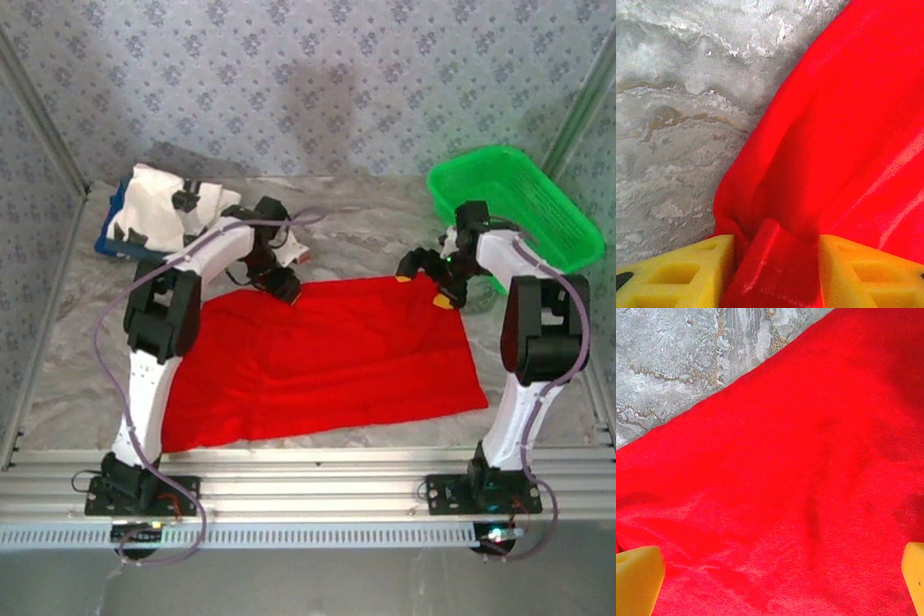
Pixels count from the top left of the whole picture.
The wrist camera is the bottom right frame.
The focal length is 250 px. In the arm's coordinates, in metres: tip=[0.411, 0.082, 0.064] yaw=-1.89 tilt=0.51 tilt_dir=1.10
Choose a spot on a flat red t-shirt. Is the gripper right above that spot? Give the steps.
Flat red t-shirt: pixel (818, 467)
Going straight down, the gripper lands at: (824, 501)
Gap right in the picture ≈ -0.004 m
Gap up in the picture ≈ 0.018 m
Picture right, in the arm's axes = (cos(yaw), sin(yaw)) = (cos(-1.89), sin(-1.89)) = (-0.314, -0.949)
Picture up, in the arm's axes = (-sin(yaw), cos(yaw)) = (0.949, -0.314)
Move = gap right × picture right + gap up × picture up = -0.004 × (-0.314, -0.949) + 0.018 × (0.949, -0.314) = (0.018, -0.002) m
Target = tip + move = (0.411, 0.082) + (0.018, -0.002) = (0.429, 0.080) m
Distance to move = √(0.018² + (-0.002)²) = 0.018 m
Lined up (within 0.02 m)? 0.018 < 0.02, so yes
